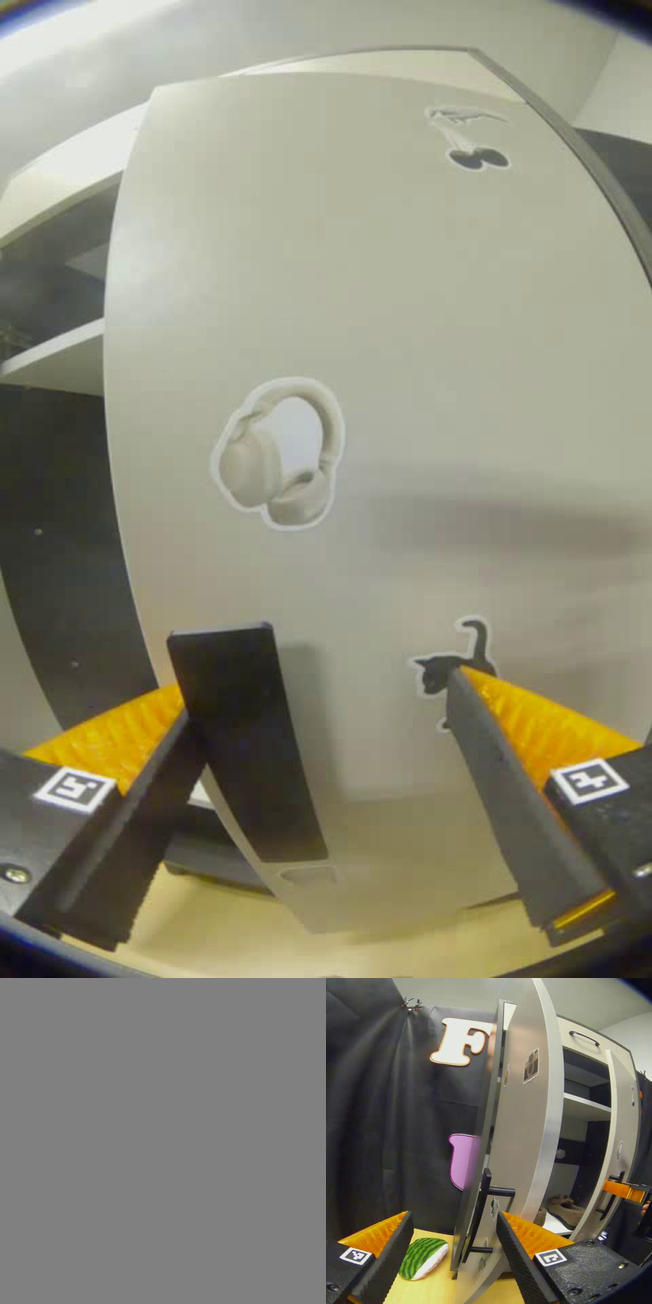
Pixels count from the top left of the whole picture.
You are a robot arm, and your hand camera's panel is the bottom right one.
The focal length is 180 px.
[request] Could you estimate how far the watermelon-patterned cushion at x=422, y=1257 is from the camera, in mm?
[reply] Around 548 millimetres.
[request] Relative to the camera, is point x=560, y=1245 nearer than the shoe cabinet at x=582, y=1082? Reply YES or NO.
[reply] YES
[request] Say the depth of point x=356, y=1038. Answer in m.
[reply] Looks like 0.332 metres.
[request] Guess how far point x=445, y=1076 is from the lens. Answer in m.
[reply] Depth: 0.664 metres.
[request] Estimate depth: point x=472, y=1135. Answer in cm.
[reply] The depth is 71.0 centimetres.
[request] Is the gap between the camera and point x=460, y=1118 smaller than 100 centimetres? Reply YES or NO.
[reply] YES
